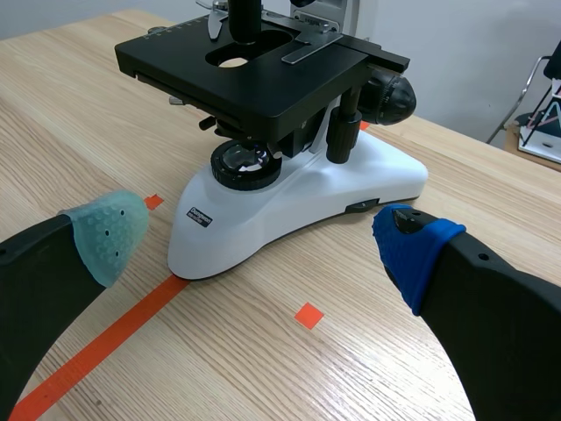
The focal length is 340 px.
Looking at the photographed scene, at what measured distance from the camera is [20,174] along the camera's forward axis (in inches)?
15.69

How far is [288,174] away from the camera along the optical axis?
1.061ft

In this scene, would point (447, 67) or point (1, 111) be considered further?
point (447, 67)

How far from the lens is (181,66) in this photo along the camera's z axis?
0.213 meters

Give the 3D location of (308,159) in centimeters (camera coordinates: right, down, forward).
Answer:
(2.3, -4.9, 33.9)

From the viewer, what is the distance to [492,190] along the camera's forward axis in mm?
436

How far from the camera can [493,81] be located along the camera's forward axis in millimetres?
1251

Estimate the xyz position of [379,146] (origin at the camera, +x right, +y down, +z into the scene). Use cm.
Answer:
(10.6, -7.0, 38.6)

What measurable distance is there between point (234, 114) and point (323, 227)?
0.206m

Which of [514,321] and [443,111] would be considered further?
[443,111]

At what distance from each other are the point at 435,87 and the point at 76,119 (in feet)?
3.959

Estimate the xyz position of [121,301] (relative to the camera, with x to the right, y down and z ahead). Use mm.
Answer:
(-144, 81, 298)

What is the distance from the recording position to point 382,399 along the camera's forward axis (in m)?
0.257

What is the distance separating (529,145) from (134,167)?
3.573ft

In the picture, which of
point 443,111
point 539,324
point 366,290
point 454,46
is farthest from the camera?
point 443,111

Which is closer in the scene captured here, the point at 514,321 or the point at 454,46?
the point at 514,321

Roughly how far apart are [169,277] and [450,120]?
1370 millimetres

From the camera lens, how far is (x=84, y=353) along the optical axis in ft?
0.870

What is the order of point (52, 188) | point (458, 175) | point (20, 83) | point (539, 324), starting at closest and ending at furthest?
point (539, 324)
point (52, 188)
point (458, 175)
point (20, 83)

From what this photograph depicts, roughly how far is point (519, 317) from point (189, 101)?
7.76 inches

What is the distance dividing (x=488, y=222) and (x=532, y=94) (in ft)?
3.656

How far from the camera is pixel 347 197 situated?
1.170ft

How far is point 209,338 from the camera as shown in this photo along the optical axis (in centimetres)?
28.1
